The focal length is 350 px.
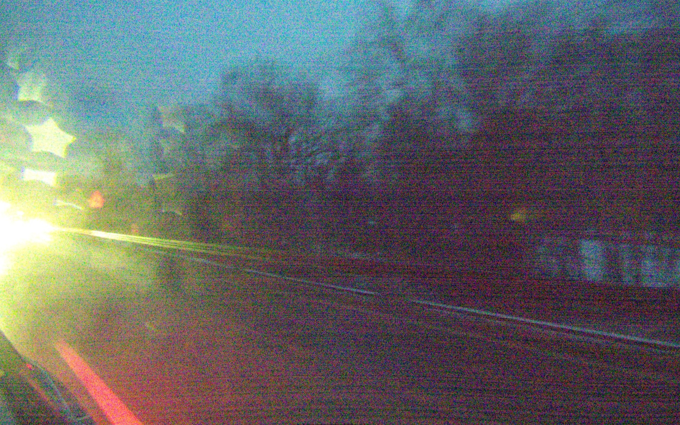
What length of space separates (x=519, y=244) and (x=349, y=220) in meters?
18.2

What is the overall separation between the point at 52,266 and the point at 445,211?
23.7 meters

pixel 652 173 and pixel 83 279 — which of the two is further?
pixel 652 173

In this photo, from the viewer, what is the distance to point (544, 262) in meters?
25.8

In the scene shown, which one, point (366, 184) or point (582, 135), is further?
point (366, 184)

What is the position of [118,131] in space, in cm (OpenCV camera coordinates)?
(-4681, -1675, 7640)

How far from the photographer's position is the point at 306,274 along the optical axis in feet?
95.3

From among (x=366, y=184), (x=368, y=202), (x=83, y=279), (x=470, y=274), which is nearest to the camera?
(x=83, y=279)

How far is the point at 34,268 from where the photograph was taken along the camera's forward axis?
10.9m

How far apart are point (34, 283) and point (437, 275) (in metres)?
29.9

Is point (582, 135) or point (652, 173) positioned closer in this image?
point (582, 135)

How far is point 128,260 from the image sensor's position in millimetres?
12692

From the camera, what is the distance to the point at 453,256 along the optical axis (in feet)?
99.5

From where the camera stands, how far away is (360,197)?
3467 cm

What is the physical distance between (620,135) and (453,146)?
48.0ft

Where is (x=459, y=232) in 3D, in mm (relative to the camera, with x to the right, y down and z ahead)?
(10073, 1653, 28625)

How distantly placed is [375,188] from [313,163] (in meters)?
20.5

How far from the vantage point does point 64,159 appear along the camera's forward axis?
72.8ft

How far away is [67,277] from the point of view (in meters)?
9.39

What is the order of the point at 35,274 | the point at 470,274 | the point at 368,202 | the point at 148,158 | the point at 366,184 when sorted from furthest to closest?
the point at 148,158
the point at 366,184
the point at 368,202
the point at 470,274
the point at 35,274

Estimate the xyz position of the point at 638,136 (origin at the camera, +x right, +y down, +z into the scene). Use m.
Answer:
(18.58, -4.47, 21.59)

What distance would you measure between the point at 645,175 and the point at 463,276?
26421 millimetres

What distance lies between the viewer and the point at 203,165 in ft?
144
